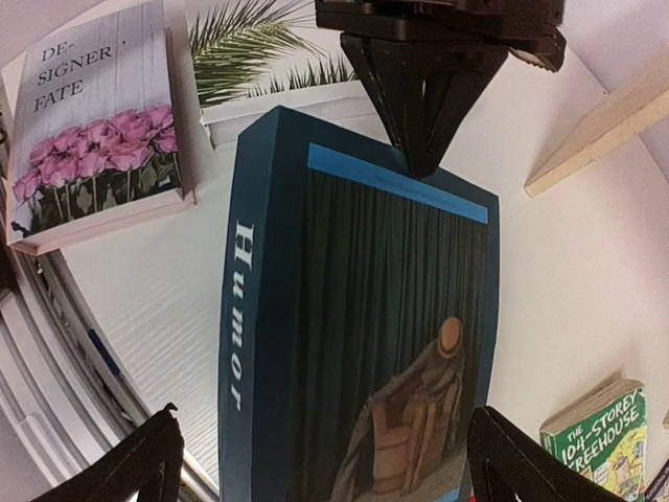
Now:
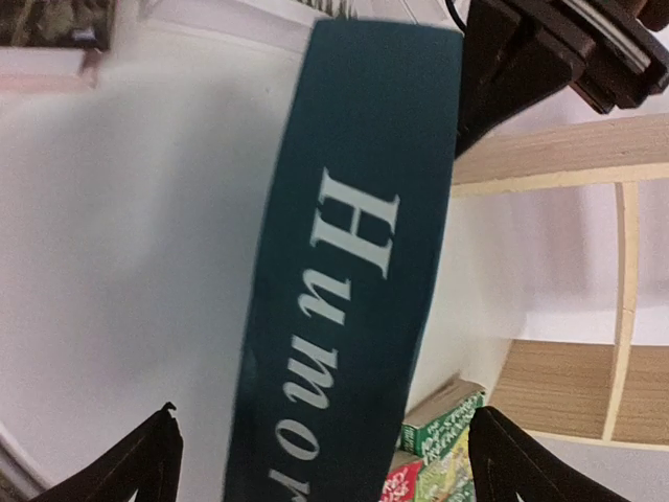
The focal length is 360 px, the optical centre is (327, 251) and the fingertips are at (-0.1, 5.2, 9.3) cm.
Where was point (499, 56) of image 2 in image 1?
[372, 77]
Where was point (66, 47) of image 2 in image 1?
[157, 192]
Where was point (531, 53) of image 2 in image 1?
[378, 62]
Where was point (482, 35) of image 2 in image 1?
[360, 66]
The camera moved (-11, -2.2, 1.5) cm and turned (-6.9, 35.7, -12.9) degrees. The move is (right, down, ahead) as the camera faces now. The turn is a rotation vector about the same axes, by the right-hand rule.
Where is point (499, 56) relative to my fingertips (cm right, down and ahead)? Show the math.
Same point in image 1: (372, 77)
Lens distortion: too large to triangulate
Estimated depth ~ 10.5 cm
Right of the camera ~ 6.1 cm
Down from the camera ~ -6.9 cm
From the fingertips = (right, down, depth) - fingertips = (6.1, -6.9, 10.5) - (-0.1, 5.2, 9.3) = (6.2, -12.1, 1.2) cm
If I closed now, would that point be between the fingertips? no
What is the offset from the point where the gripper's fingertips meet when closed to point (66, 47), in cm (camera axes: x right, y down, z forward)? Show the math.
Same point in image 1: (157, 192)
Lens distortion: too large to triangulate
Estimated depth ~ 9.8 cm
Right of the camera ~ -10.1 cm
Down from the camera ~ -7.9 cm
From the fingertips = (right, down, depth) - fingertips = (-10.1, -7.9, 9.8) - (-0.1, 5.2, 9.3) = (-10.0, -13.1, 0.5) cm
If I closed now, would that point be between the fingertips? no
